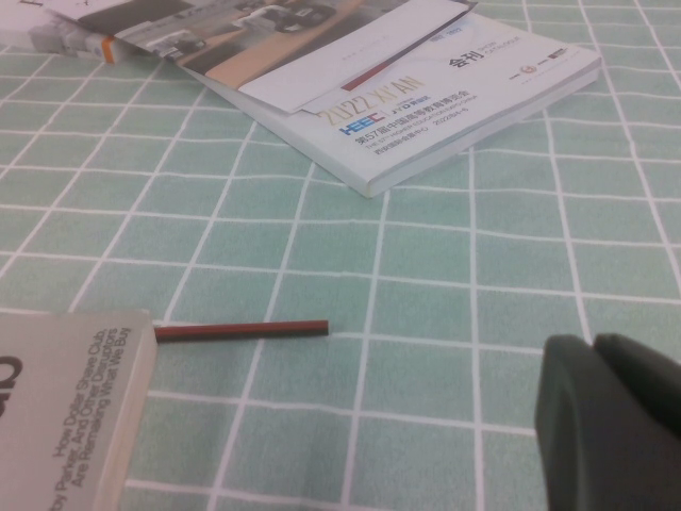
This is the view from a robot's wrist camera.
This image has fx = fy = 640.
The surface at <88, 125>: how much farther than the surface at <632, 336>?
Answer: 0.165 m
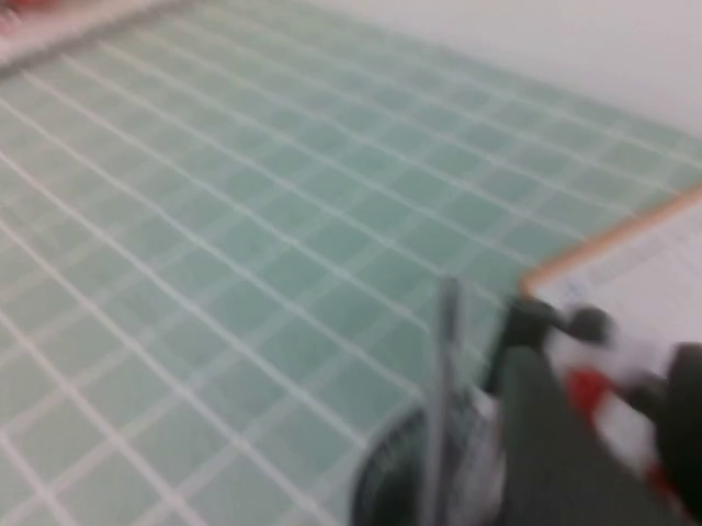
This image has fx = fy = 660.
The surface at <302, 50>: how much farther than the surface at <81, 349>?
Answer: 0.266 m
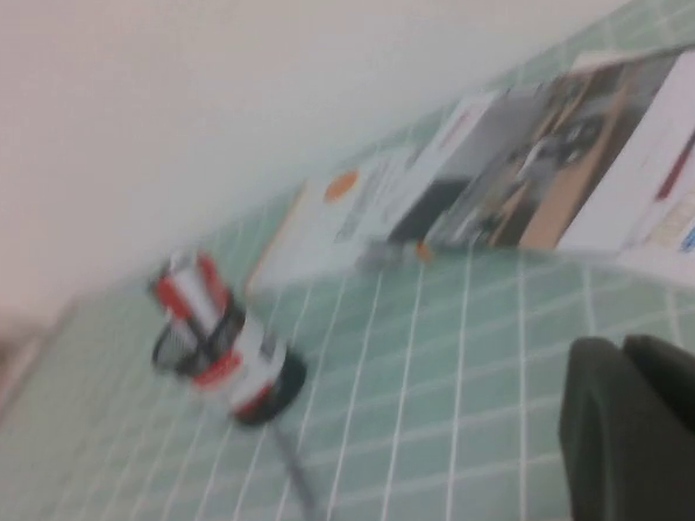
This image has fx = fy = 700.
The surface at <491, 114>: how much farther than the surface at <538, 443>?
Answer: 0.273 m
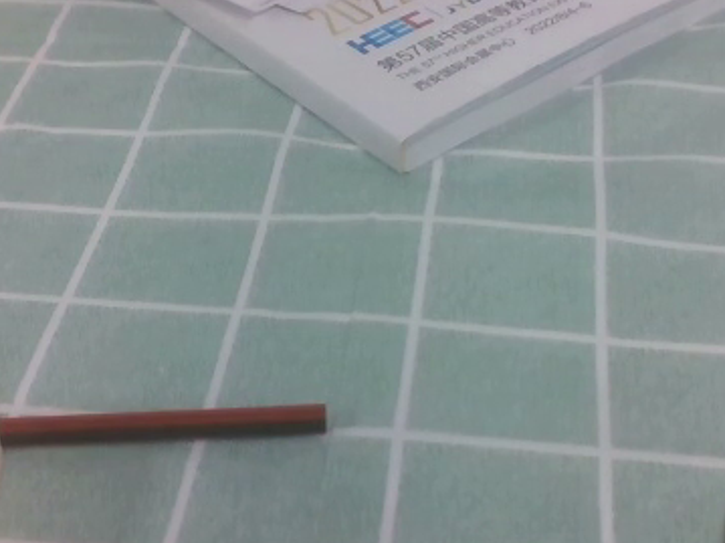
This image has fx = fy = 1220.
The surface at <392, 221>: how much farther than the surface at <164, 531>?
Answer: 0.080 m
